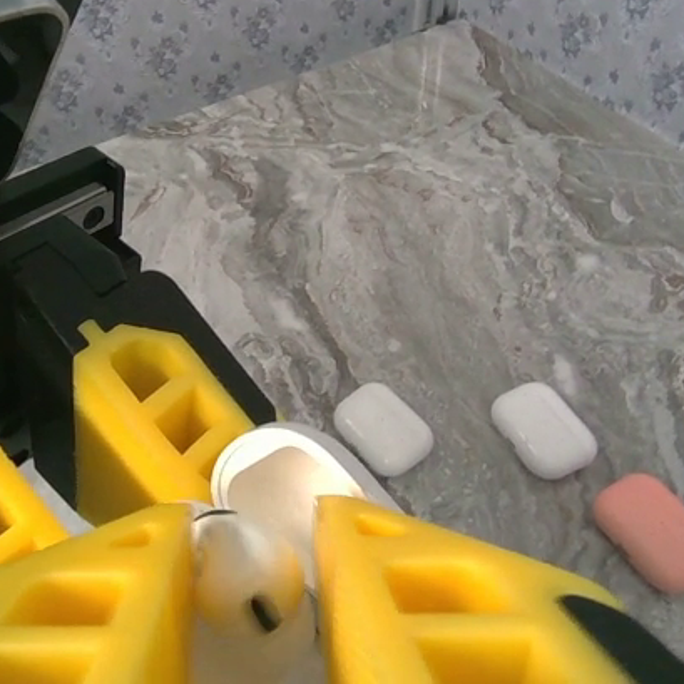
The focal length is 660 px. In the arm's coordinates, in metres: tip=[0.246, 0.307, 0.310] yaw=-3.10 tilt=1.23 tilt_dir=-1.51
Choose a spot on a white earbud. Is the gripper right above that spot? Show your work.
White earbud: at (241, 564)
Spot straight below the gripper: (254, 530)
Offset right in the image ~ -0.001 m
Offset up in the image ~ -0.009 m
Image right, in the arm's axes = (cos(yaw), sin(yaw)) = (cos(-3.10), sin(-3.10)) = (-0.999, -0.042)
Image up, in the arm's axes = (-sin(yaw), cos(yaw)) = (0.042, -0.999)
Move = offset right * image right + offset up * image up = -0.001 * (-0.999, -0.042) + (-0.009) * (0.042, -0.999) = (0.001, 0.009) m
Goal = tip + move = (0.246, 0.307) + (0.001, 0.009) = (0.247, 0.316) m
Length of the move = sqrt(0.001**2 + 0.009**2) = 0.009 m
Lined up (within 0.02 m)? 0.009 < 0.02, so yes
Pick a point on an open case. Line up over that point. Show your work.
Open case: at (283, 484)
Spot straight below the gripper: (254, 530)
Offset right in the image ~ 0.004 m
Offset up in the image ~ 0.007 m
Image right, in the arm's axes = (cos(yaw), sin(yaw)) = (cos(-3.10), sin(-3.10)) = (-0.999, -0.042)
Image up, in the arm's axes = (-sin(yaw), cos(yaw)) = (0.042, -0.999)
Move = offset right * image right + offset up * image up = 0.004 * (-0.999, -0.042) + 0.007 * (0.042, -0.999) = (-0.004, -0.007) m
Goal = tip + move = (0.246, 0.307) + (-0.004, -0.007) = (0.242, 0.300) m
Length of the move = sqrt((-0.004)**2 + (-0.007)**2) = 0.008 m
Lined up before the move (within 0.02 m)? 0.008 < 0.02, so yes
